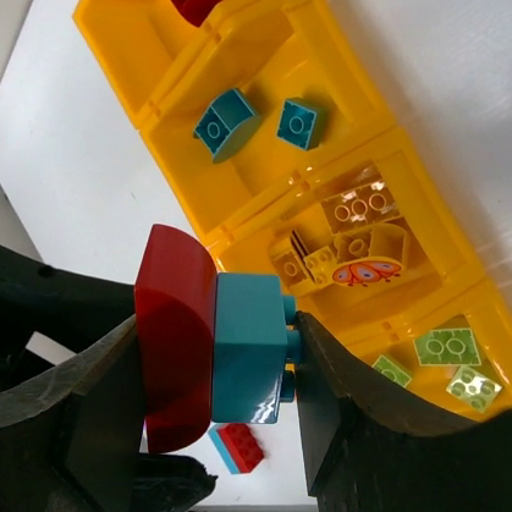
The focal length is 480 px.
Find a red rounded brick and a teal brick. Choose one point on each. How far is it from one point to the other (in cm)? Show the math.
Red rounded brick: at (176, 340), depth ≈ 11.9 cm
Teal brick: at (249, 346), depth ≈ 12.2 cm
Offset across the image ≈ 1.8 cm
Depth offset = 12.2 - 11.9 = 0.3 cm
Straight-line distance = √(offset across the image² + depth offset²) = √(1.8² + 0.3²) = 1.8 cm
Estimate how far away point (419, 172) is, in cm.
32.6
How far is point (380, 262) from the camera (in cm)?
35.2
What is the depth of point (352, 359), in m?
0.104
